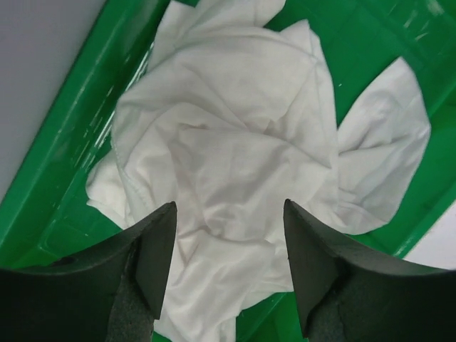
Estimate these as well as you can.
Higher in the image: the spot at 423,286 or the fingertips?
The fingertips.
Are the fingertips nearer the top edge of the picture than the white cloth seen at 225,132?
No.
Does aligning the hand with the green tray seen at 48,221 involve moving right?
No.
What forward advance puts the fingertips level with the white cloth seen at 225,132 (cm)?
5.9 cm.
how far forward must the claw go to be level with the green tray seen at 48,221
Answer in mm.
27 mm.
